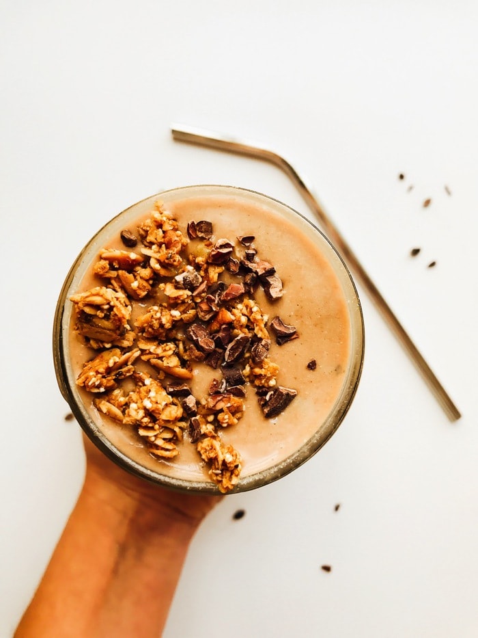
1. Does the surface at (330, 264) sit beyond the 500 millimetres mark from the camera?
no
2. what is distance of the metal straw located at (335, 238) to the camera
No need to be exact. Don't use digits.
three hundred eighty-five millimetres
3. Please report the distance between the lens and the surface at (357, 121). No need to be exact. Don't use digits.
three hundred eighty-nine millimetres
